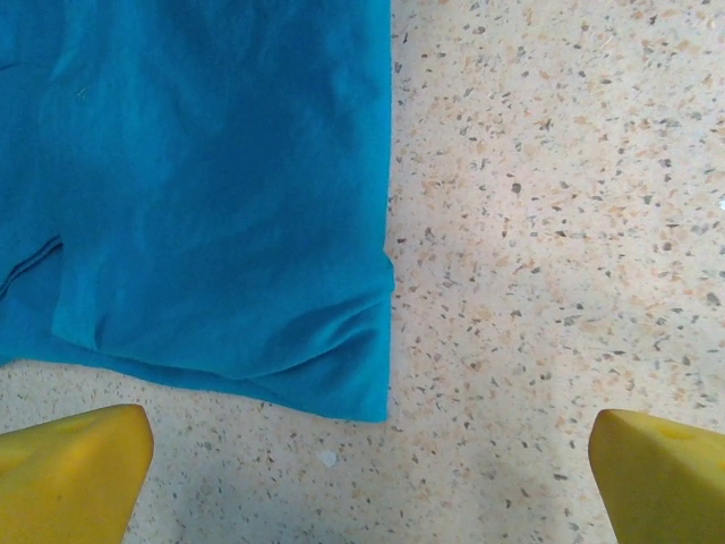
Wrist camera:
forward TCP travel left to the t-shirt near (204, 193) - 0.13 metres.
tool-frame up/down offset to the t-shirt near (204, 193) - Up: 0.01 metres.
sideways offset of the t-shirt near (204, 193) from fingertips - Left: 0.08 metres.
